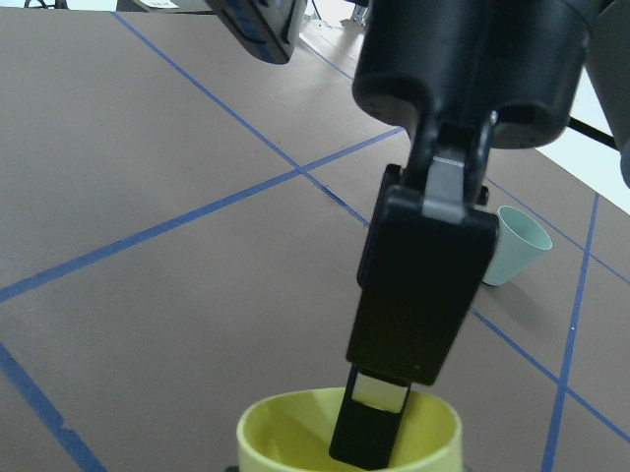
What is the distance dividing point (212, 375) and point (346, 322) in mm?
146

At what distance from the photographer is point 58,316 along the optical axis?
31.7 centimetres

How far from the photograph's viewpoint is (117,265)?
368 millimetres

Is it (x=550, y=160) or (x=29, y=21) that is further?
(x=550, y=160)

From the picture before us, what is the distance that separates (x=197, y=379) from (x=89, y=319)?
0.09 meters

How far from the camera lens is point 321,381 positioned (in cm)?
37.3

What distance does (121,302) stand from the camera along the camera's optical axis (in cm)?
34.5

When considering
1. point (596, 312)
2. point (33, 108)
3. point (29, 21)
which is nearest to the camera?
point (33, 108)

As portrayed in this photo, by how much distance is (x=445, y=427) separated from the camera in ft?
0.53

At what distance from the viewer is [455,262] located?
0.12 m

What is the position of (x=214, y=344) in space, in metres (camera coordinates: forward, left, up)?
(0.355, 0.078, -0.083)

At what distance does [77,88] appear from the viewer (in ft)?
1.67

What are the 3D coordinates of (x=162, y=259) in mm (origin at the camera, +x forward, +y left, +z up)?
(393, 131, -18)

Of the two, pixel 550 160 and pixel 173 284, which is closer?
pixel 173 284

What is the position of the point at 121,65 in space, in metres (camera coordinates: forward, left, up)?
(0.587, 0.249, 0.222)

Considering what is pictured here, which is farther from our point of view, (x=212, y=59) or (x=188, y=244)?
(x=212, y=59)

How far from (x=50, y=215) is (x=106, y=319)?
0.11 m

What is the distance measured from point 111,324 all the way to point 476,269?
28.9 centimetres

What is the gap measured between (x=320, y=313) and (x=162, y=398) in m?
0.17

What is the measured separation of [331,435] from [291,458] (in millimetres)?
17

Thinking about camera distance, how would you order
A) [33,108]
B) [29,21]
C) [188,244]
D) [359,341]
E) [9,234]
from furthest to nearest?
[29,21] → [33,108] → [188,244] → [9,234] → [359,341]

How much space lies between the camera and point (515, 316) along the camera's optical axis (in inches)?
22.32

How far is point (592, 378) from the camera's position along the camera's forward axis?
1.794 feet
